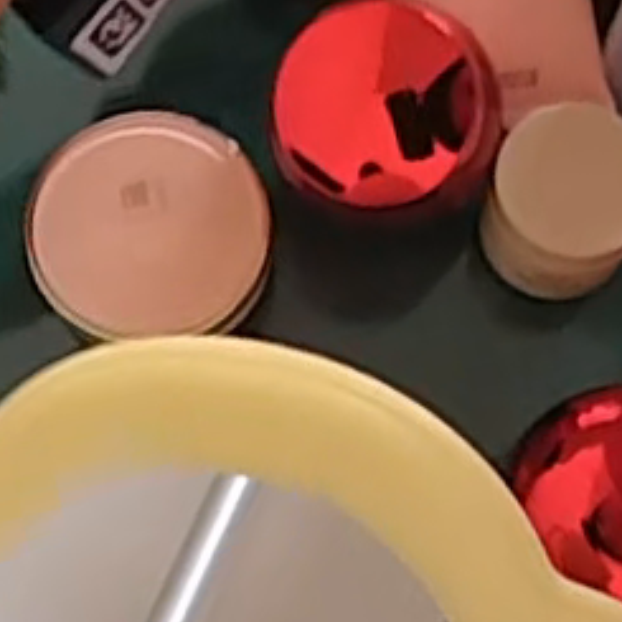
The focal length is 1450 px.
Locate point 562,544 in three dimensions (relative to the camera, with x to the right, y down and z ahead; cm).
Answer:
(7.4, 6.9, 42.2)

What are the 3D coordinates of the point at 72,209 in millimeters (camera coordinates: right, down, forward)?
(-72, -31, 446)

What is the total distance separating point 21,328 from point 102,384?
0.391 metres

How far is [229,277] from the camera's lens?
437 millimetres

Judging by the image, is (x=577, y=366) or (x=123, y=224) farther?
(x=577, y=366)

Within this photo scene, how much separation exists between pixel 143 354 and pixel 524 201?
262mm

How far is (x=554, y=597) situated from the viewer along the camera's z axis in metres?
0.175

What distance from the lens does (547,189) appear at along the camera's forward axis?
0.422 m

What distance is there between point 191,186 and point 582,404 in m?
0.136

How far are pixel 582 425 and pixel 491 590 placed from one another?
0.803 feet

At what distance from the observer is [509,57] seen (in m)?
0.485

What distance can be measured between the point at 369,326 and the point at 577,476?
133mm

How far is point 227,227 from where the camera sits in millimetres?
444

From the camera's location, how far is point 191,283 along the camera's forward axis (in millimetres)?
437

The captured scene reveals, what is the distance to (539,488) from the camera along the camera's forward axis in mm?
417

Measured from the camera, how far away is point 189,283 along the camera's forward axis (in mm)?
438

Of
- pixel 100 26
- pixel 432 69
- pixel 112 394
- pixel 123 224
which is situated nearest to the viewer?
pixel 112 394

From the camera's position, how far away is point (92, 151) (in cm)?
44.9

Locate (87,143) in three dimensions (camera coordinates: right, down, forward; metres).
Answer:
(-0.068, -0.051, 0.449)

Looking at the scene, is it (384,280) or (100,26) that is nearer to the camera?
(100,26)

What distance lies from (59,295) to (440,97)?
0.483 feet

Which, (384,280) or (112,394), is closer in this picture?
(112,394)

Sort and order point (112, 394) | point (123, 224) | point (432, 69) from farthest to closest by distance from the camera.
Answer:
point (432, 69), point (123, 224), point (112, 394)
